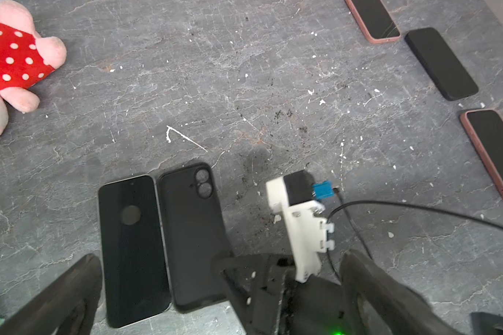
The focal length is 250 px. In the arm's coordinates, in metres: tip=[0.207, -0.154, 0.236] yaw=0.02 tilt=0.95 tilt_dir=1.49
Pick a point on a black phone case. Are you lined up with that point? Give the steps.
Black phone case: at (197, 242)
Where the gripper would land if lowered straight down: (194, 266)
Error right in the picture ≈ 0.001 m
Error up in the picture ≈ 0.024 m
Picture right, in the arm's axes = (cos(yaw), sin(yaw)) = (cos(0.02), sin(0.02)) = (1.000, 0.020)
Picture up, in the arm's axes = (-sin(yaw), cos(yaw)) = (-0.020, 1.000)
Move = error right * picture right + error up * picture up = 0.001 * (1.000, 0.020) + 0.024 * (-0.020, 1.000) = (0.001, 0.024) m
Goal = tip + move = (0.207, -0.154) + (0.001, 0.024) = (0.208, -0.130) m
Distance to move = sqrt(0.001^2 + 0.024^2) = 0.024 m
Lined up (within 0.02 m)? 0.024 >= 0.02, so no
